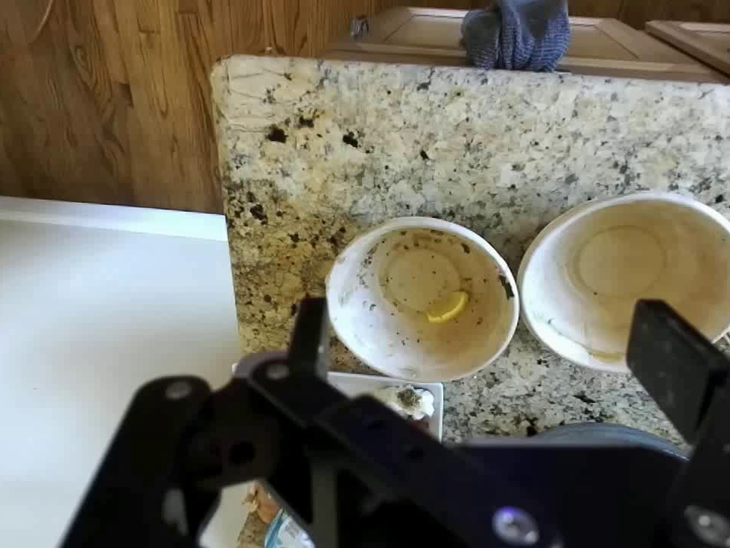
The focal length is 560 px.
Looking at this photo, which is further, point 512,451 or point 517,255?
point 517,255

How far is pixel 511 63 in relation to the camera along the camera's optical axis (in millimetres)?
600

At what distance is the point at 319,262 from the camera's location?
65.7 cm

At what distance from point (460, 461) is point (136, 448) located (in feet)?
0.17

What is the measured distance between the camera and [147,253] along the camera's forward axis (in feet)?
5.17

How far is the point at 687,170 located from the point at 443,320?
288 mm

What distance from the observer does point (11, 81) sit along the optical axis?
1630 mm

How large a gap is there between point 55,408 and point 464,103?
0.94 metres

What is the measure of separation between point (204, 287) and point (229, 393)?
1.37 metres

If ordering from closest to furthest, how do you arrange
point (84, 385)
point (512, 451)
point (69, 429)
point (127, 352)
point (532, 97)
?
point (512, 451), point (532, 97), point (69, 429), point (84, 385), point (127, 352)

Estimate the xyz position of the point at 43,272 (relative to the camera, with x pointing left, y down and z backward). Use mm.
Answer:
(837, -3, -1476)

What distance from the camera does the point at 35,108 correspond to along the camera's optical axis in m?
1.66

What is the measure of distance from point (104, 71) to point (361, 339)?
1323 mm

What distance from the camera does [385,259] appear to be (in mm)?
633

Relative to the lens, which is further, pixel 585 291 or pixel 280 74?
pixel 585 291

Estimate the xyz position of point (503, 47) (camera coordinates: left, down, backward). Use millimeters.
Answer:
(-150, -245, -600)

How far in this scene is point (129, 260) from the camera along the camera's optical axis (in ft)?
5.05

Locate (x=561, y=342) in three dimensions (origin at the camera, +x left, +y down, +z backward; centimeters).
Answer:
(-20.9, 7.3, -58.7)

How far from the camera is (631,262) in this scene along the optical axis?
22.84 inches

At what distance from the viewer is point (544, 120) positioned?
529 mm

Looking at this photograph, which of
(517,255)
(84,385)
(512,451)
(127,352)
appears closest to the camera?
(512,451)

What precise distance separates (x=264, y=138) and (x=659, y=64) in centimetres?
50.1

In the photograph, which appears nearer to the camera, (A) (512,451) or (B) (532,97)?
(A) (512,451)
